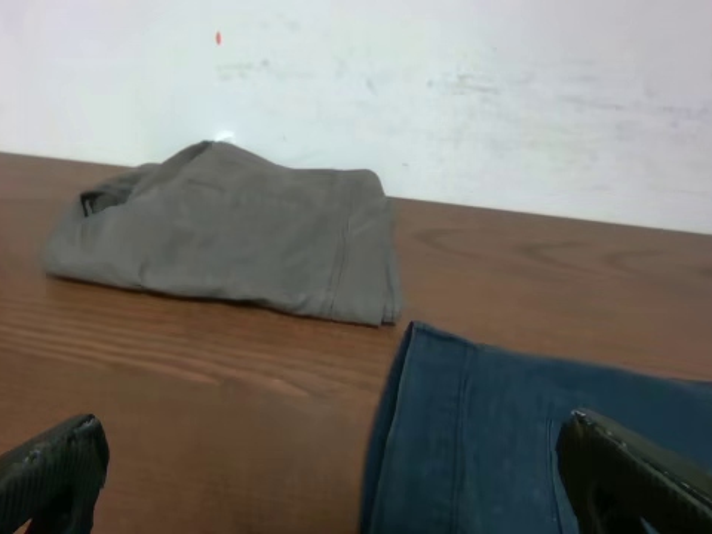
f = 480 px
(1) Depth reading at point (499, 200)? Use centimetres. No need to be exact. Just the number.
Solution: 60
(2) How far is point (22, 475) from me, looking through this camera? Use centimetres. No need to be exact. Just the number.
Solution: 7
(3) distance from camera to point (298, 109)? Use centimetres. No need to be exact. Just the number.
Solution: 55
